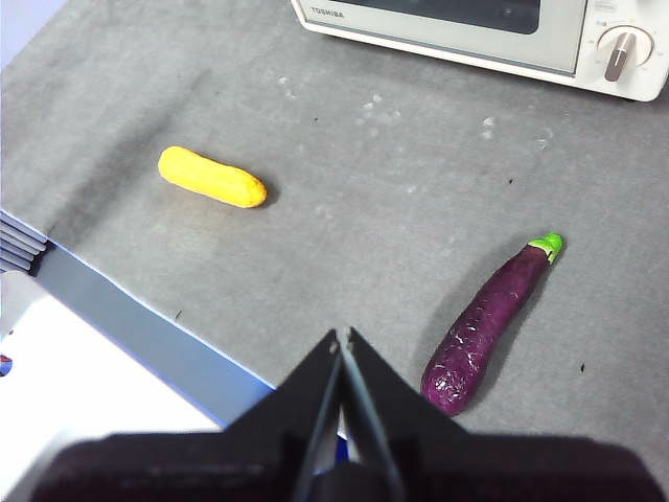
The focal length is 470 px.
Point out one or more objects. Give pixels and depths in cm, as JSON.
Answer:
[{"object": "purple eggplant", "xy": [488, 323], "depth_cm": 33.6}]

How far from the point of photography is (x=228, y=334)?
429mm

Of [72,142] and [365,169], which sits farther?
[72,142]

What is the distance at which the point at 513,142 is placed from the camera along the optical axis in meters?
0.430

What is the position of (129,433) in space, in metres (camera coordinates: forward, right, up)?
(0.057, -0.026, -0.022)

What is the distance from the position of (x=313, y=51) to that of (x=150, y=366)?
1.271ft

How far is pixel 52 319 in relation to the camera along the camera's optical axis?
49.9cm

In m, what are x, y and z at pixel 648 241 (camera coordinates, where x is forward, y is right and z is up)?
(0.361, 0.233, 0.007)

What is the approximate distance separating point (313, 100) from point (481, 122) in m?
0.185

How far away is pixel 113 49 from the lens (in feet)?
2.197

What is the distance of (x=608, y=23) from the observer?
33.9cm

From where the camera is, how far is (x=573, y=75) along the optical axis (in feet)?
1.311

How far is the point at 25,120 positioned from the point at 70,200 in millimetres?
192

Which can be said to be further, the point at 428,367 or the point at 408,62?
the point at 408,62

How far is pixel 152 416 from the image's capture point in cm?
42.0

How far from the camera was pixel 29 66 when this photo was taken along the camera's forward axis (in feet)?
2.340

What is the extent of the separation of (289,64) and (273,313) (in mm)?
306

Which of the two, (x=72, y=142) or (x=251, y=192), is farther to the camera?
(x=72, y=142)
